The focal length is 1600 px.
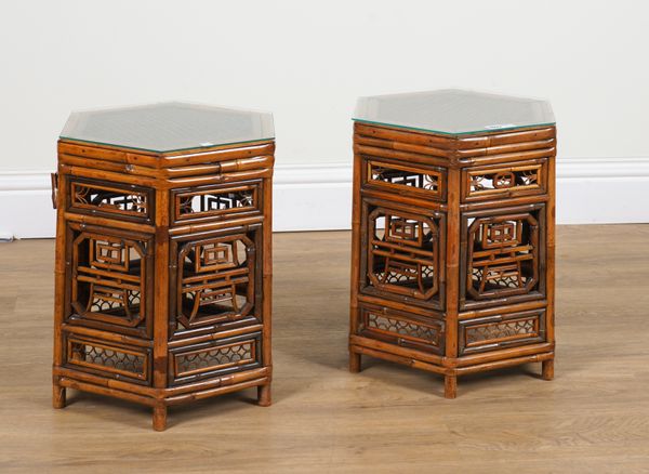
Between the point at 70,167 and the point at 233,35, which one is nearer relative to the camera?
the point at 70,167

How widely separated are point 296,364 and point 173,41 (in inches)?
64.4

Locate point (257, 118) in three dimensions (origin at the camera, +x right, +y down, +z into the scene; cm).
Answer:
(-15, -26, 354)

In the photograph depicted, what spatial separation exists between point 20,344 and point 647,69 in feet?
8.28

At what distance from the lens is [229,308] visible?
11.8ft

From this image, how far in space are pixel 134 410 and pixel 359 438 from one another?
0.52m

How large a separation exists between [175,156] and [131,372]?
1.65 feet

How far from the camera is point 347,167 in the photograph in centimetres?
536

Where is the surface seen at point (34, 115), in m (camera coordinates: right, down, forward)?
(-0.94, -0.39, 5.19)

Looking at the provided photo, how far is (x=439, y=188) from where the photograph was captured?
3.50 metres

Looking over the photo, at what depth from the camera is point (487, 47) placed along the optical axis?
17.5 feet

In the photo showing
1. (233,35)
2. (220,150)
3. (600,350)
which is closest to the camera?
(220,150)

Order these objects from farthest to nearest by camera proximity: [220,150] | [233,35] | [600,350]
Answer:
1. [233,35]
2. [600,350]
3. [220,150]

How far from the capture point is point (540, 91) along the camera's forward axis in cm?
540

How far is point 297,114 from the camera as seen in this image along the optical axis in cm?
531

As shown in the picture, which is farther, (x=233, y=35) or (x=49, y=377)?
(x=233, y=35)

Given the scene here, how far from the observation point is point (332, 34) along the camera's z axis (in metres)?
5.25

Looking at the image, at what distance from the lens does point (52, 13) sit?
509cm

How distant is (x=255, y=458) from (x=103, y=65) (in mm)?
2242

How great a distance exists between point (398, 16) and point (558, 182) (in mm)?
805

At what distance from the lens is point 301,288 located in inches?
181

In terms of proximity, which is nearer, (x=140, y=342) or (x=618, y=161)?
(x=140, y=342)

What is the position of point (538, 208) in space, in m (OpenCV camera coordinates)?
(0.48, -0.06, 3.60)
